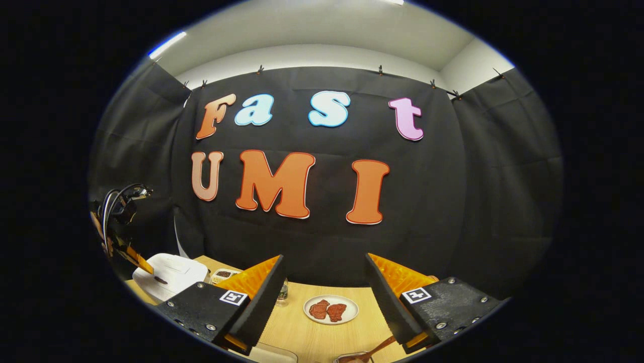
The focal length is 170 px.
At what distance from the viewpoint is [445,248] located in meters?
0.602

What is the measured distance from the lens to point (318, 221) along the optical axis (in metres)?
0.650

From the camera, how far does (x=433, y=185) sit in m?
0.628

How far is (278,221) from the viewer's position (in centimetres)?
65.7

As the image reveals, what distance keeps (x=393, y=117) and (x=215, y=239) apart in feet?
3.756

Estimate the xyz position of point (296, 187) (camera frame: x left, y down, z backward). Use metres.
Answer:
(0.112, 0.014, -0.653)

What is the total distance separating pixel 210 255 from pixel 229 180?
0.527 m

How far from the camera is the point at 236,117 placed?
0.664 meters

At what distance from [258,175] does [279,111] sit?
0.351 m

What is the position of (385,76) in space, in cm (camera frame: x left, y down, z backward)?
(-34.7, -68.2, -65.8)

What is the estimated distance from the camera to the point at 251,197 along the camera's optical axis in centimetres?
66.1

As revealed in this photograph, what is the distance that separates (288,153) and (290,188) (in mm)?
166

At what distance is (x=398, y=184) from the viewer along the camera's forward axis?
0.638 meters

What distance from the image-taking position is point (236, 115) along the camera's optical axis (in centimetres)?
66.4

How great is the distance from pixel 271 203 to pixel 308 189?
175 mm

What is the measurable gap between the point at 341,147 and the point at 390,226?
43.8 centimetres

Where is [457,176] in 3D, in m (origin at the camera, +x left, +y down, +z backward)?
(-0.690, -0.047, -0.617)

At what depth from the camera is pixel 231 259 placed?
2.180ft
